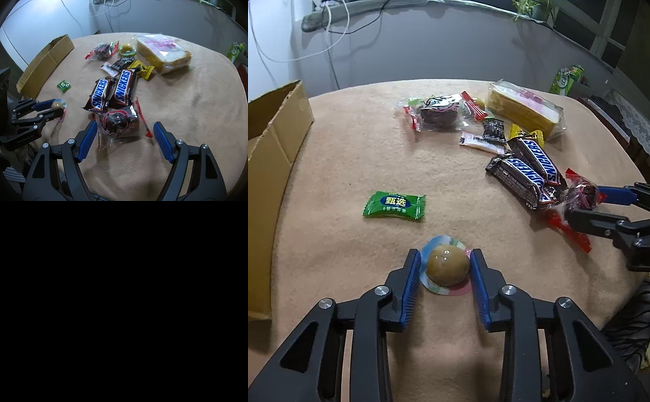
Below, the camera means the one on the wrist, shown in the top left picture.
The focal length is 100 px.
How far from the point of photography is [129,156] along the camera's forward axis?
10.9cm

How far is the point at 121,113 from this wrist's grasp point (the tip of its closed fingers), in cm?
2.5

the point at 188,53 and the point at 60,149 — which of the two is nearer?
the point at 60,149

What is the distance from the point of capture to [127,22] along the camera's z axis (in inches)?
21.24

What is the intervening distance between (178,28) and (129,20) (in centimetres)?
34.2

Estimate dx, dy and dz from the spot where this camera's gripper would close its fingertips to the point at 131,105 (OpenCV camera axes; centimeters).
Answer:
(0.8, -2.6, 0.6)

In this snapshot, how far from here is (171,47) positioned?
0.15 metres

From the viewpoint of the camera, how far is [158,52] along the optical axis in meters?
0.15

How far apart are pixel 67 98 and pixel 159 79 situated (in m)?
0.18

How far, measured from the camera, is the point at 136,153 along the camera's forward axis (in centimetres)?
10.9

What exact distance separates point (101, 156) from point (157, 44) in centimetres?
21.8

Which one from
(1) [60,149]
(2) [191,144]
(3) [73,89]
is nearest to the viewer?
(1) [60,149]

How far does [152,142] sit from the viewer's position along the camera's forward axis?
11.3cm

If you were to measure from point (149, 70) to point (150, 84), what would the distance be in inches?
0.99

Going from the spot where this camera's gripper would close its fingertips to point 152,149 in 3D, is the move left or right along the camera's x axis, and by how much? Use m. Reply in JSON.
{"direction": "right", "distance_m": 0.035}

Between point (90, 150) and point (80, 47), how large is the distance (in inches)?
12.24

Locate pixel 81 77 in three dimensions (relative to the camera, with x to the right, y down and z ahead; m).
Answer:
(-0.096, -0.046, 0.194)

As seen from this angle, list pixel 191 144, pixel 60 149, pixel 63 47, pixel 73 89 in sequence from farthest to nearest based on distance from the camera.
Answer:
pixel 63 47
pixel 73 89
pixel 191 144
pixel 60 149

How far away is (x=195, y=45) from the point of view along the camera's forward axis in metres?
0.20

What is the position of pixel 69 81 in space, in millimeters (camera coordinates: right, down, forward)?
(-128, -37, 195)

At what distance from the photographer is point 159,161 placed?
0.10 meters

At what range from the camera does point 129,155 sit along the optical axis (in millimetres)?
109

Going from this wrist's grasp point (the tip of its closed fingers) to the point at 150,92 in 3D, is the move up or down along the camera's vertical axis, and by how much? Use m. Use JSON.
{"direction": "up", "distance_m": 0.046}

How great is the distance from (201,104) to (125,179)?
164mm

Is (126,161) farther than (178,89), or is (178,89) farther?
(178,89)

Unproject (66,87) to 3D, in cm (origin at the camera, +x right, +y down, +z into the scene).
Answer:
(-12.9, -2.3, 18.1)

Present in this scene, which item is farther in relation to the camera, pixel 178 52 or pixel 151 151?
pixel 178 52
